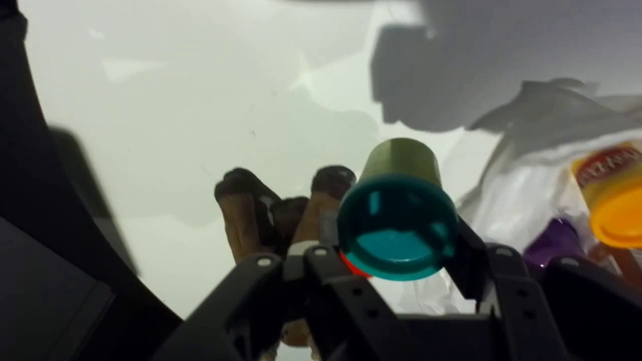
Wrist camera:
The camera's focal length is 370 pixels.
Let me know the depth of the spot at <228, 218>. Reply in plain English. It's 0.286 metres away.
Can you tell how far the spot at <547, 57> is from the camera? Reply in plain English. The camera is 0.212 metres from the spot at <547, 57>.
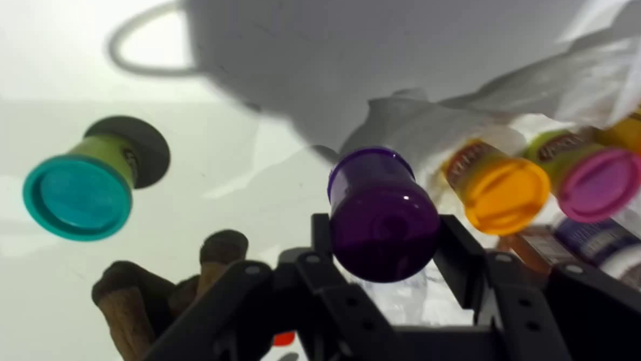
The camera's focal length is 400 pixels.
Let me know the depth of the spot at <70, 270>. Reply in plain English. It's 0.288 metres away.
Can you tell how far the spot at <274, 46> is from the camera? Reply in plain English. The camera is 0.230 metres from the spot at <274, 46>.
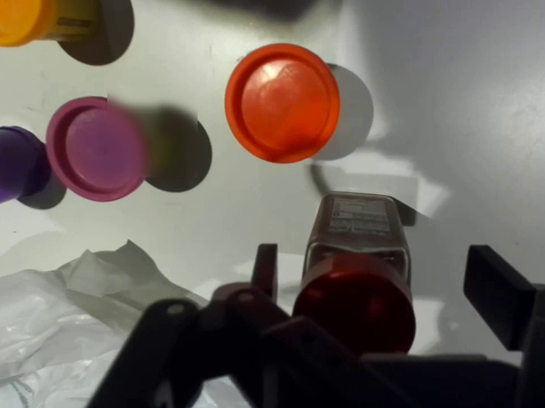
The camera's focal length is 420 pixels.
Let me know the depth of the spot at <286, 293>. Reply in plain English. It's 0.269 metres away.
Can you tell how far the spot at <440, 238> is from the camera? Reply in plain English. The camera is 0.238 metres from the spot at <440, 238>.
